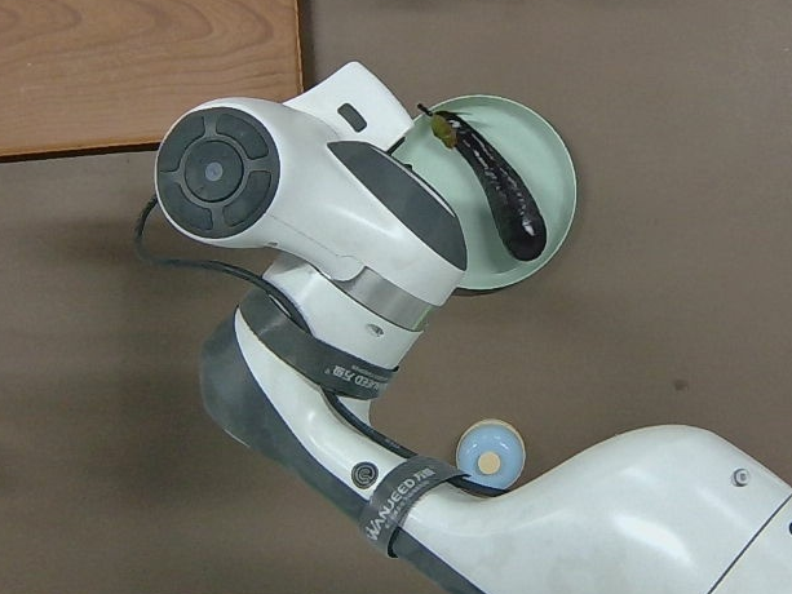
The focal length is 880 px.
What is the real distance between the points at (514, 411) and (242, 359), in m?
0.390
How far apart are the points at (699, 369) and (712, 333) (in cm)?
3.7
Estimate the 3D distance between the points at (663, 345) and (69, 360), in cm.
56.3
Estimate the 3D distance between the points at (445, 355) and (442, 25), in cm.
32.1
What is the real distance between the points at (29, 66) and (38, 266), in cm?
19.3
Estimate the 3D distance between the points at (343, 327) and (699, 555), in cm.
22.1
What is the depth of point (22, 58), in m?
0.853
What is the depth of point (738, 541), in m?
0.378
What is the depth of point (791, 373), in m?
0.840
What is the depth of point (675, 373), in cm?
84.0
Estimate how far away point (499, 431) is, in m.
0.810
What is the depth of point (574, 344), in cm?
84.1
